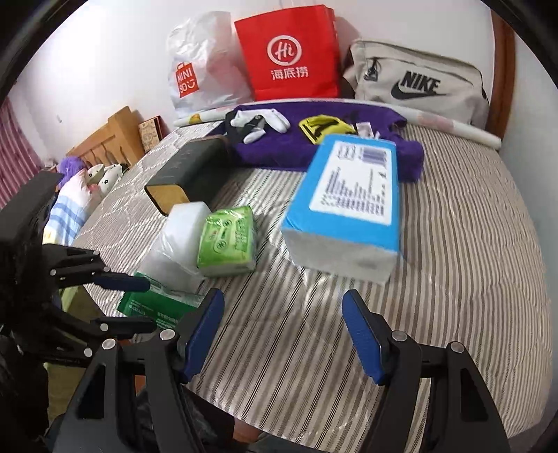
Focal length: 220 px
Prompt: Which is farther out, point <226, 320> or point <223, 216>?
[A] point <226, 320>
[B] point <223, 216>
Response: B

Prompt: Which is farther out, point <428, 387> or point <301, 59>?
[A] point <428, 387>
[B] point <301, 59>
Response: B

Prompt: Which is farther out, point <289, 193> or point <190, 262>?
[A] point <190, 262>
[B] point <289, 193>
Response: B

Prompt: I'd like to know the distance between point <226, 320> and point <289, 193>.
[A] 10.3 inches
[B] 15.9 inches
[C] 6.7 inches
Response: C

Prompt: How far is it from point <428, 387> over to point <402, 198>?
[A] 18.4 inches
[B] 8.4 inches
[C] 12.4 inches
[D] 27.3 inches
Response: B

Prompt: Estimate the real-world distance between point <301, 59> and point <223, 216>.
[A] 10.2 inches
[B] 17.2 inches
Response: B

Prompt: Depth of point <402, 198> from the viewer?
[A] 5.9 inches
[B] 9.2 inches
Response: B

